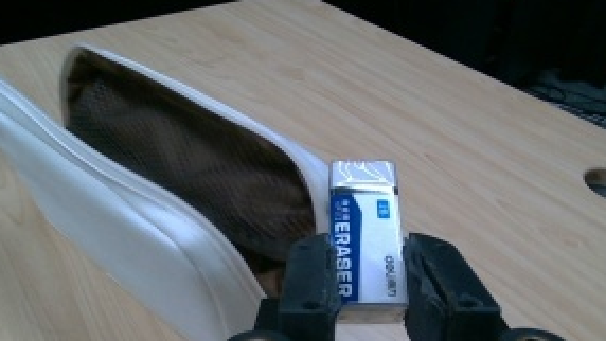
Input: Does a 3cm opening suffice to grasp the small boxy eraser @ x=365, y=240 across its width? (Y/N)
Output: Y.
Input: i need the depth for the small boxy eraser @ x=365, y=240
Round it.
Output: 9cm.
